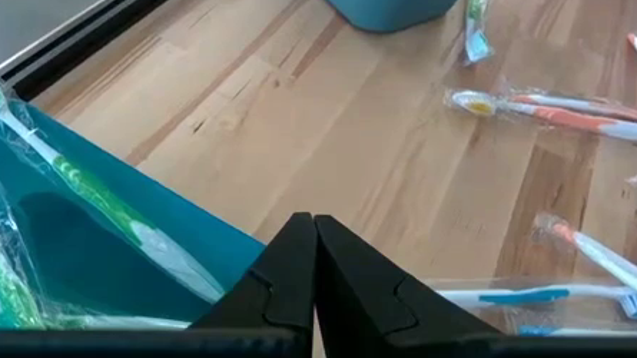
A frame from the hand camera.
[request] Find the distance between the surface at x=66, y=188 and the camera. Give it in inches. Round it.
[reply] approximately 9 in
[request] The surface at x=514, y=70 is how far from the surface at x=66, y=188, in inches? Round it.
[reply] approximately 14 in
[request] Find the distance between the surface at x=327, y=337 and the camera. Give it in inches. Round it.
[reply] approximately 4 in
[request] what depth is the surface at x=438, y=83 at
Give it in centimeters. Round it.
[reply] approximately 39 cm
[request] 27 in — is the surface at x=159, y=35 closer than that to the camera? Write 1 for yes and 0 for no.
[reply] 1
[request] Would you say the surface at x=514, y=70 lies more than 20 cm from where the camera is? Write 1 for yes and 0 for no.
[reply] 1
